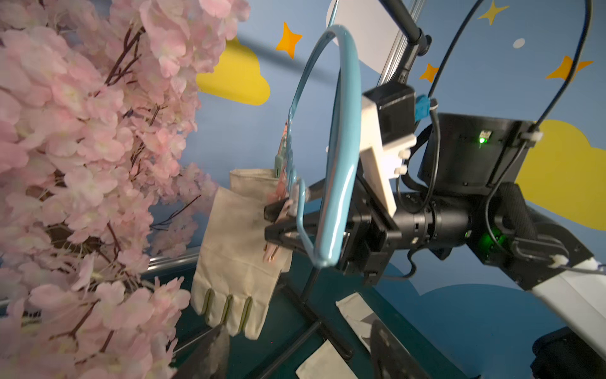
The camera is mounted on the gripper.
**If the gloves located at (234, 236) were moved to the opposite side of the gripper, would it then be to the right of the gripper from the camera's view?**
yes

**If the arm jogs its gripper a bit to the left in the camera image, does that move it away from or toward the gloves located at (234, 236)?**
toward

